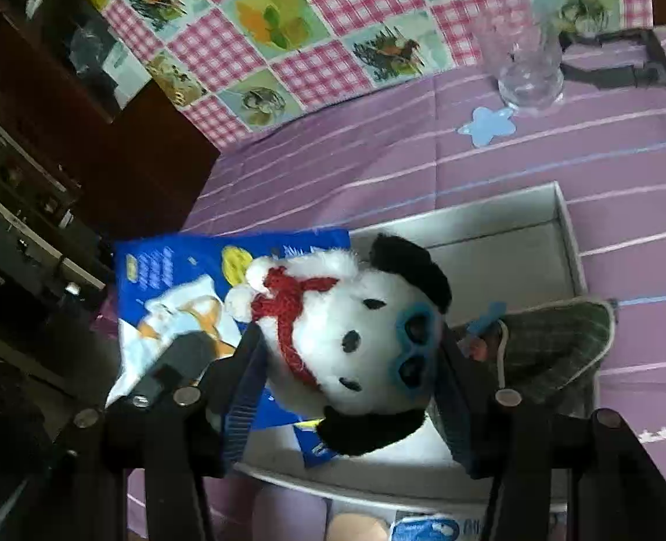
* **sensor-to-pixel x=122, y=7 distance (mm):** 360
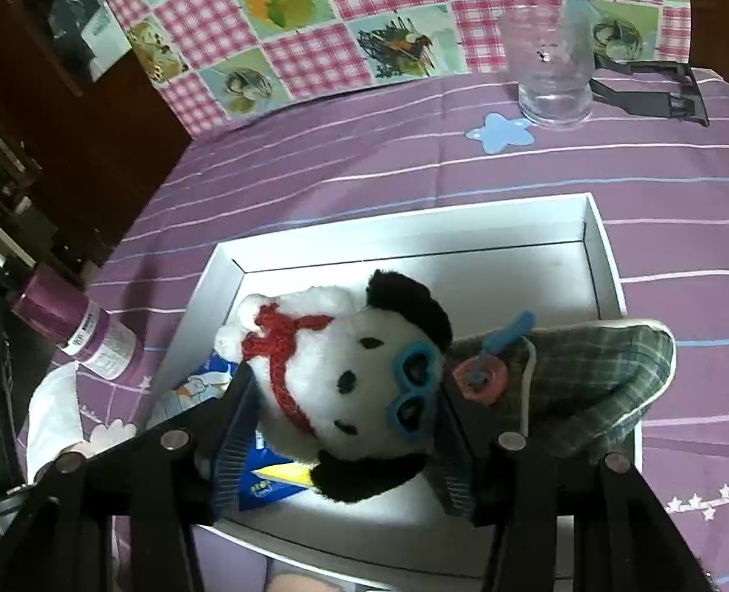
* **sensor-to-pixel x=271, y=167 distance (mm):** 417
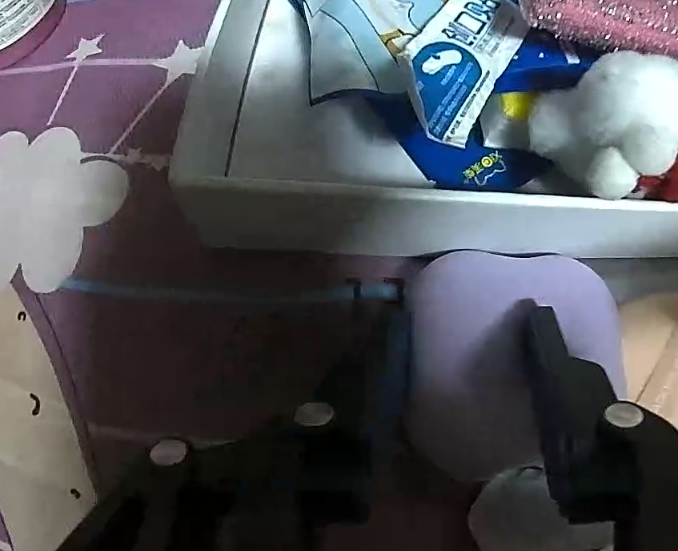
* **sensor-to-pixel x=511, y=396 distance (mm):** 112
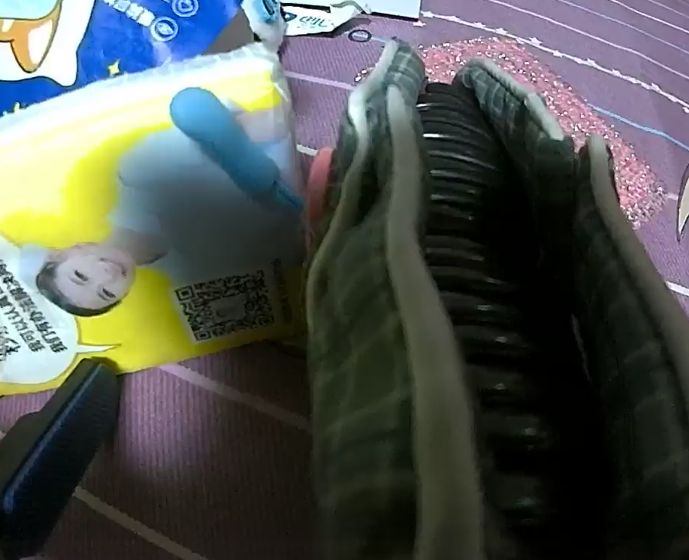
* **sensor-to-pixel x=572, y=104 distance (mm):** 193
